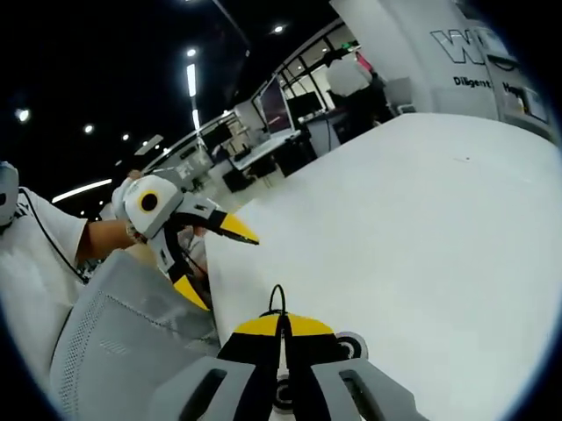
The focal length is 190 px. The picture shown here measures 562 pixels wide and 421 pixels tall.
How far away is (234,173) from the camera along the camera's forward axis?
3631mm

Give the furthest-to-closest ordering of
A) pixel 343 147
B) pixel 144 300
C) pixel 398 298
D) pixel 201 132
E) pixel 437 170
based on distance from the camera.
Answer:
1. pixel 201 132
2. pixel 343 147
3. pixel 437 170
4. pixel 144 300
5. pixel 398 298

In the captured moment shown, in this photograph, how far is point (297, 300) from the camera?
21.5 cm

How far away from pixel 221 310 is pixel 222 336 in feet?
0.157

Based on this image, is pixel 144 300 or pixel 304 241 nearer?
pixel 144 300

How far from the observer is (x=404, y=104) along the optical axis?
4.980 ft

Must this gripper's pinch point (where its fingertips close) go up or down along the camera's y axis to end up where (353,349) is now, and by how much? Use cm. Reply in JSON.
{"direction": "down", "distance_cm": 4.3}

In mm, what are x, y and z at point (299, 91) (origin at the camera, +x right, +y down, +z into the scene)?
(391, -3292, 3769)

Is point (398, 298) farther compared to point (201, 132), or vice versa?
point (201, 132)

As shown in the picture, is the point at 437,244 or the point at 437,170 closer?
the point at 437,244

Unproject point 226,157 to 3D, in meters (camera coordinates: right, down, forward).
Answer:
(-1.205, -1.400, 3.619)

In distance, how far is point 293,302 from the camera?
0.215 meters

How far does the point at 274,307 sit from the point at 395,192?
27.6cm

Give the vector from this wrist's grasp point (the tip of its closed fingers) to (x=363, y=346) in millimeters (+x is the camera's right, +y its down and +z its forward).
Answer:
(63, 41, -7)

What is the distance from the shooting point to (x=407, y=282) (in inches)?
6.29

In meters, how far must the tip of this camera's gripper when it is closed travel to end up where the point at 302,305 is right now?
0.089

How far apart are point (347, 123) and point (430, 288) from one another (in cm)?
220.9

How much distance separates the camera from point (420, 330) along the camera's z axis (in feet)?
0.373

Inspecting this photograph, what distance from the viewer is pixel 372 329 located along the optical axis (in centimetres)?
14.2

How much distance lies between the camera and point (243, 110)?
4.822 meters

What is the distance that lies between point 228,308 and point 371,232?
239mm

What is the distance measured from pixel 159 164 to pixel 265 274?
5851mm

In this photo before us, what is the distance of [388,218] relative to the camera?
0.814 feet

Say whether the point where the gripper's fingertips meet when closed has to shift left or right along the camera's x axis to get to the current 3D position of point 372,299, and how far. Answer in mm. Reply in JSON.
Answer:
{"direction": "right", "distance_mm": 90}

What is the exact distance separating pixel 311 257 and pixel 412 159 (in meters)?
0.345

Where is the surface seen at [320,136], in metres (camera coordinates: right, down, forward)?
(0.437, -1.015, 1.960)

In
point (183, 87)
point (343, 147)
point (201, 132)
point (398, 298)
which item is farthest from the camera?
point (201, 132)
